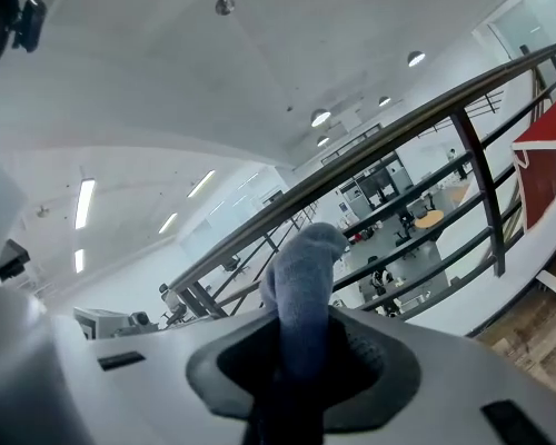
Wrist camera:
Prompt: Distance of the spot at pixel column 435, row 290 from the lens in metres?
Response: 3.06

Prompt: what depth is the handrail near column 414, row 121 at
Answer in metres.
Response: 0.44

Prompt: I'm trying to figure out if the spot at pixel column 368, row 209 or the spot at pixel column 245, row 155 is closer to the camera. Which?
Response: spot at pixel column 245, row 155

Prompt: Depth comparison between the spot at pixel column 285, row 70 and the spot at pixel column 272, row 207: which is farther?
Response: spot at pixel column 285, row 70

